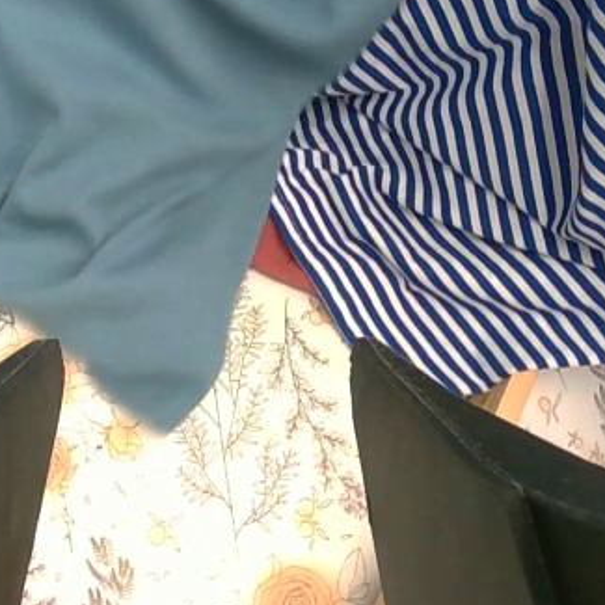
What is the fingertip distance to the floral cloth located at [203, 553]? In cm, please. Reply in plain English.
The floral cloth located at [203, 553] is located 23.6 cm from the end effector's fingertips.
Left or right: where is the teal fabric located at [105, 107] relative to the jaws? Reply in plain English.
The lateral correction needed for the teal fabric is to the left.
After going 8 cm forward, am I still short of the teal fabric? True or false?
true
